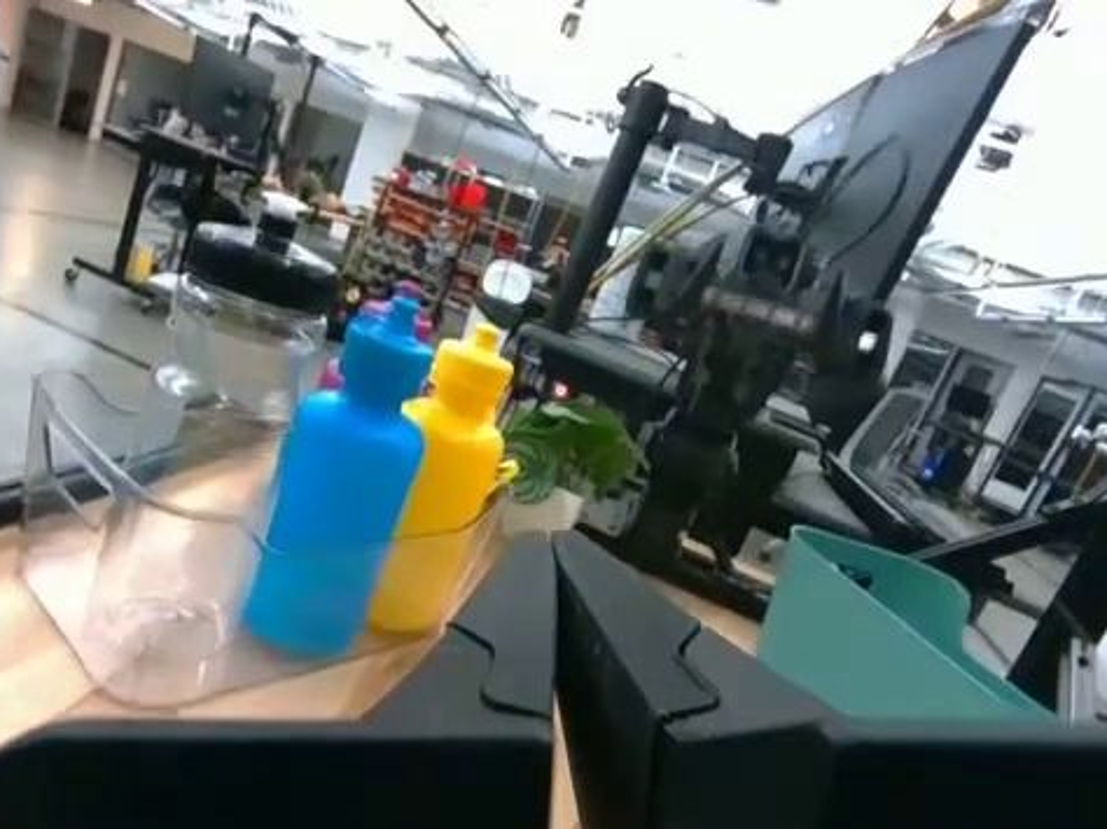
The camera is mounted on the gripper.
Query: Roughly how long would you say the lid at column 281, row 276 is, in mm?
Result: Looks like 64 millimeters.
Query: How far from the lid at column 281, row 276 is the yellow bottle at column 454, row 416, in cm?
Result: Looks like 15.4 centimeters.
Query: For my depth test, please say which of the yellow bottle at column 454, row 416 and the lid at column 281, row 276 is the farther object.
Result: The yellow bottle lies farther out.
